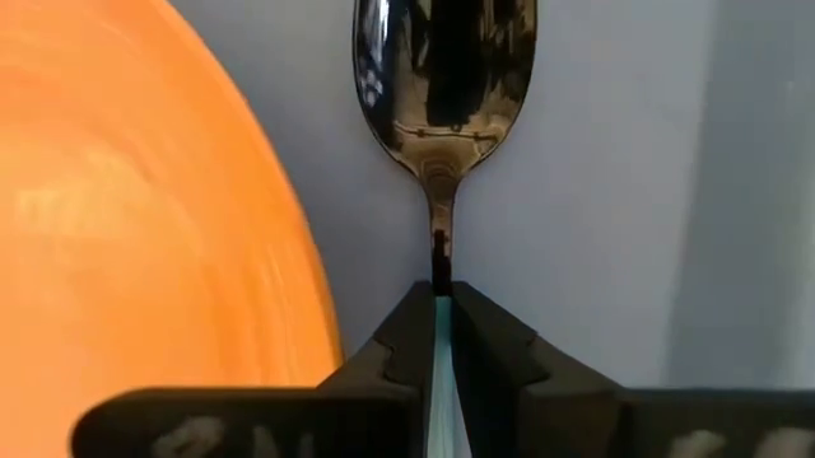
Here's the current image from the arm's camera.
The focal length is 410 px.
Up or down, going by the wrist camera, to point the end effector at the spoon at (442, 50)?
up
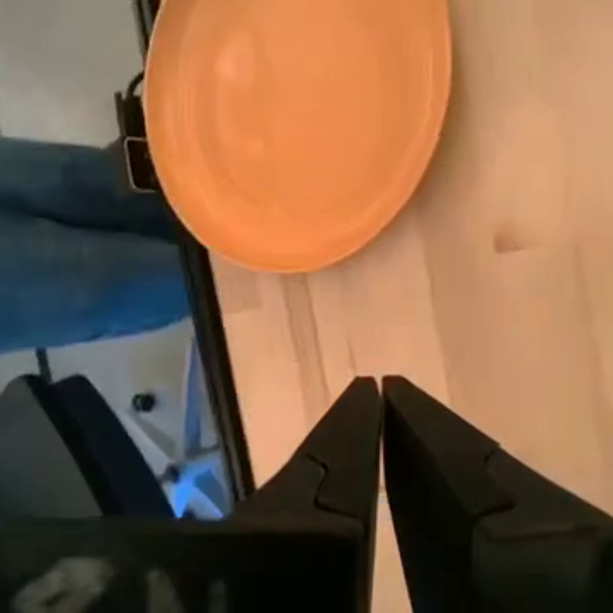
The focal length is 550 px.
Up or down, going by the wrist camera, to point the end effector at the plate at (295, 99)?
up
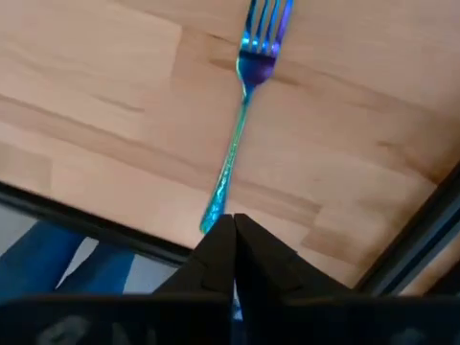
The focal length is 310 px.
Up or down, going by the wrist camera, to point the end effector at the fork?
up
